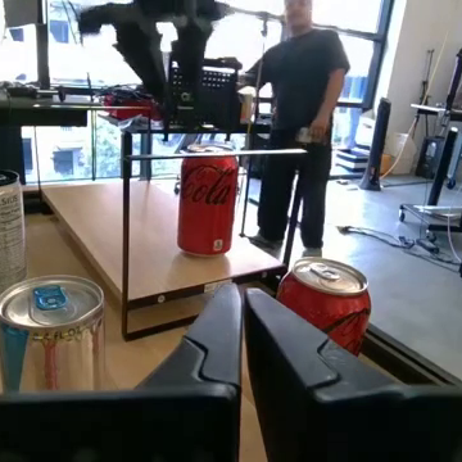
Moving straight at a fixed speed, which of the red cola can located at (208, 193) or the blue can located at (48, 307) would take the camera more seconds to touch?
=> the red cola can
Suppose each object is pasted where the other one was. Is the red cola can located at (208, 193) now to the right or left of the blue can located at (48, 307)?
=> left
If an outpainting tool extended the scene outward past the red cola can located at (208, 193), away from the blue can located at (48, 307), which border would grow, right or left?
=> right
